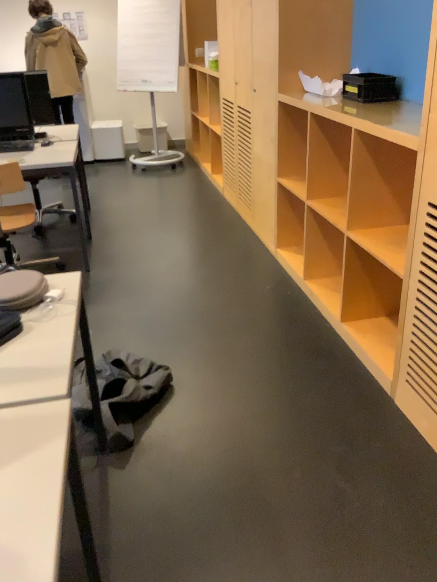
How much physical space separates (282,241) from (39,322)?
7.82 ft

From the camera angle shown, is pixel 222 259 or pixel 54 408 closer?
pixel 54 408

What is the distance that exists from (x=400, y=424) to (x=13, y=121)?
3176 mm

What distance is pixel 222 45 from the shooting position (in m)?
4.34

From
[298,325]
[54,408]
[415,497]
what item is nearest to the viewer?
[54,408]

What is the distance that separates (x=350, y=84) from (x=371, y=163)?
0.55m

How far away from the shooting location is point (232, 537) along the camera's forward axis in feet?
5.78

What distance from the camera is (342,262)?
272cm

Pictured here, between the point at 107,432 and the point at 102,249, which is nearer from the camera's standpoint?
the point at 107,432

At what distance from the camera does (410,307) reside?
6.81ft

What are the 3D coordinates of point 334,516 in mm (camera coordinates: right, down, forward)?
(374, 723, 1815)

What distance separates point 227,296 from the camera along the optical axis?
3270 mm

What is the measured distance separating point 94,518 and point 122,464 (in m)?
0.27

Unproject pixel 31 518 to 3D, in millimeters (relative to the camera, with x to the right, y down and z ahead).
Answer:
(-307, 374, 936)

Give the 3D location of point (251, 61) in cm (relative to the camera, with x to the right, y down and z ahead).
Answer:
(23, -161, 388)

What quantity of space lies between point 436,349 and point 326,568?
2.72ft

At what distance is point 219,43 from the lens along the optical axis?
173 inches

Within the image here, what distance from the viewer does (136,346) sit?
279 centimetres

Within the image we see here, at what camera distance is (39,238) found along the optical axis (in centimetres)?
407

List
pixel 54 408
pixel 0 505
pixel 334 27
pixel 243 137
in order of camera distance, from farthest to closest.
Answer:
pixel 243 137 > pixel 334 27 > pixel 54 408 > pixel 0 505

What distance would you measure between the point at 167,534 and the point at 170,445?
1.37 ft

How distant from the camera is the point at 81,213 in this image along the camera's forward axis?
11.6ft

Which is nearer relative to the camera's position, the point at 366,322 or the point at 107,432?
the point at 107,432
